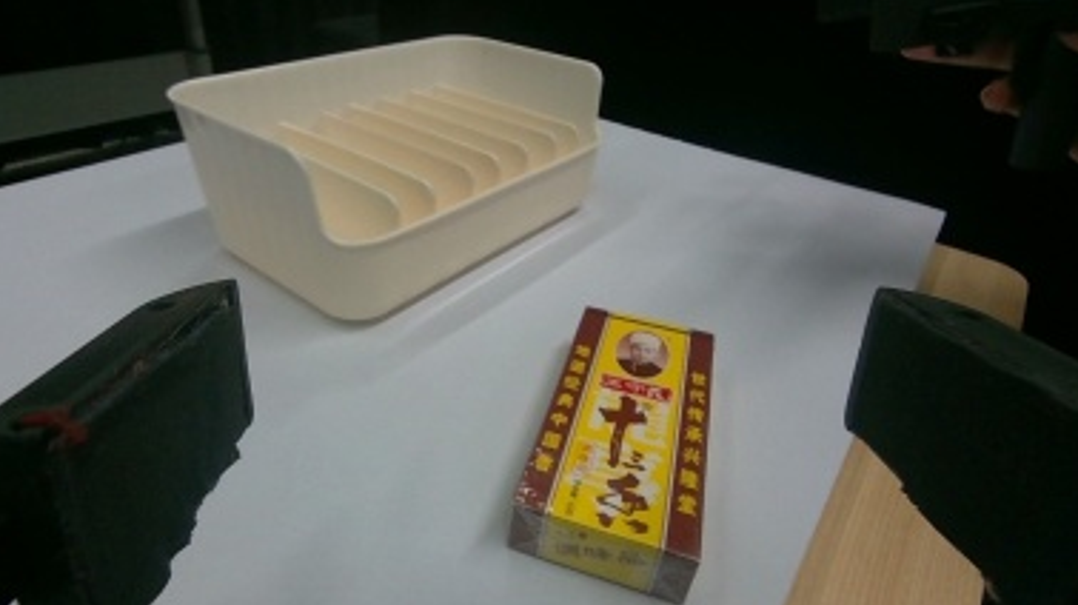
1. The box near <608, 492>: how wide? Measure in millimeters. Roughly is fine. Format: JSON
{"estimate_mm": 57}
2. How far away from the viewer does the box near <608, 492> sit? Measure in millimeters. Roughly is fine. Format: JSON
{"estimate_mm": 200}
